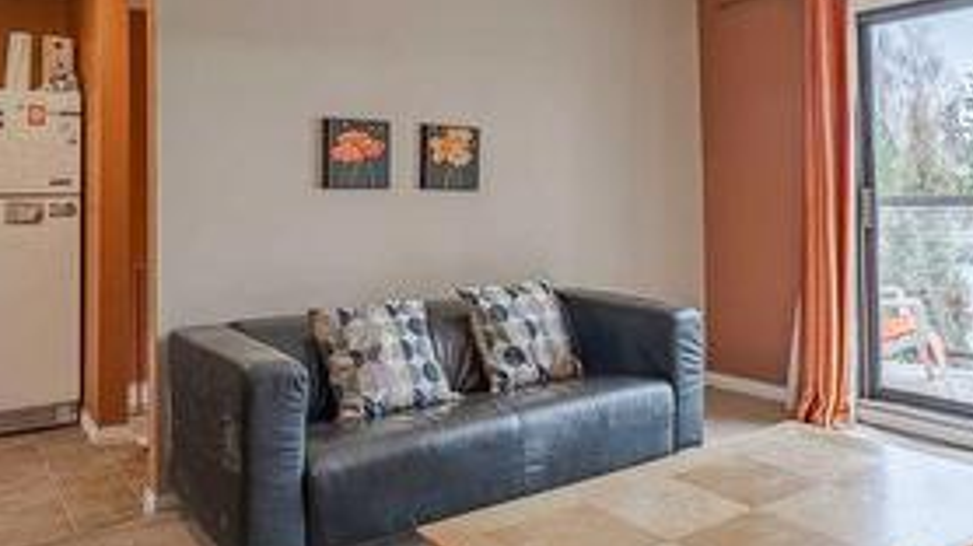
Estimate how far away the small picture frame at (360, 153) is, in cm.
331.8
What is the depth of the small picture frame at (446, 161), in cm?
359.6
